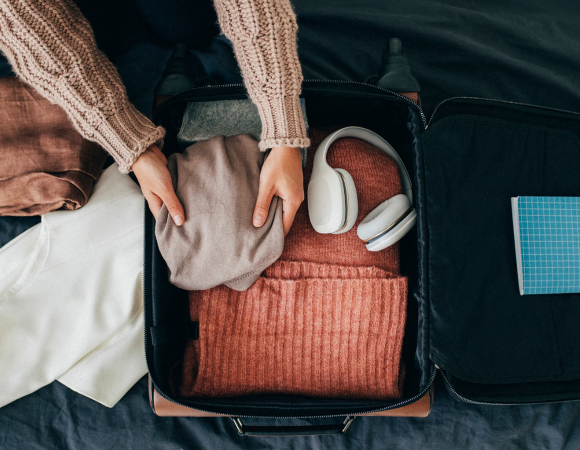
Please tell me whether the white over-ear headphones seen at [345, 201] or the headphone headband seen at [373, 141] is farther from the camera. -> Farther: the headphone headband
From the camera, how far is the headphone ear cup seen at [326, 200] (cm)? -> Looks like 65 cm.
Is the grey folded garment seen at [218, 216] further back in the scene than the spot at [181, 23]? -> No
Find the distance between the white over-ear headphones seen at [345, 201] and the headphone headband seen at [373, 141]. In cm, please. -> Approximately 15 cm.
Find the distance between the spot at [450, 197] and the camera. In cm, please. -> Roughly 67 cm.
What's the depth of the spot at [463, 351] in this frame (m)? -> 0.65 m from the camera.
